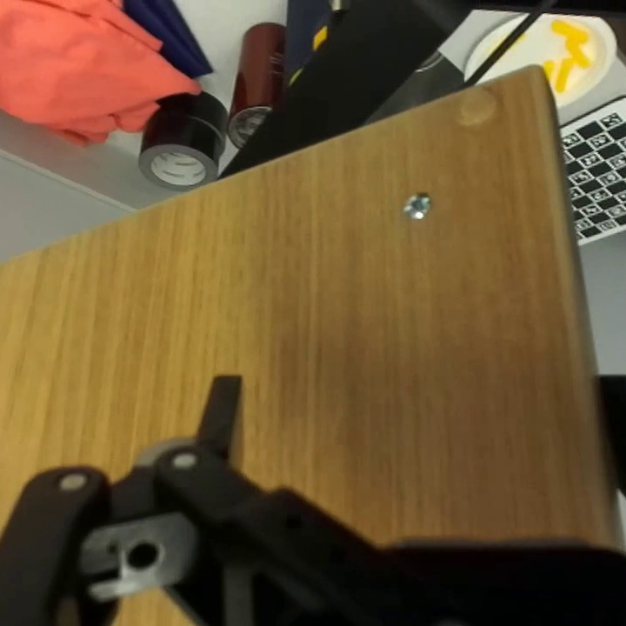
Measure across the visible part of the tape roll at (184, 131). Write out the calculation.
Physical span ≈ 11.4 cm
Opposite edges: (143, 133), (223, 147)
Apparent span = √((223 - 143)² + (147 - 133)²) = 81 px
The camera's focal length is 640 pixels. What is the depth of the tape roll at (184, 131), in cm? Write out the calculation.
Depth = focal length · physical span / apparent span = 640 · 11.4 / 81 = 90.1 cm
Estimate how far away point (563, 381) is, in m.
0.141
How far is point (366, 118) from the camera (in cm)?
26.2
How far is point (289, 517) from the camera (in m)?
0.092
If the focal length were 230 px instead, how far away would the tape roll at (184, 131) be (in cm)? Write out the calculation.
Depth = focal length · physical span / apparent span = 230 · 11.4 / 81 = 32.4 cm
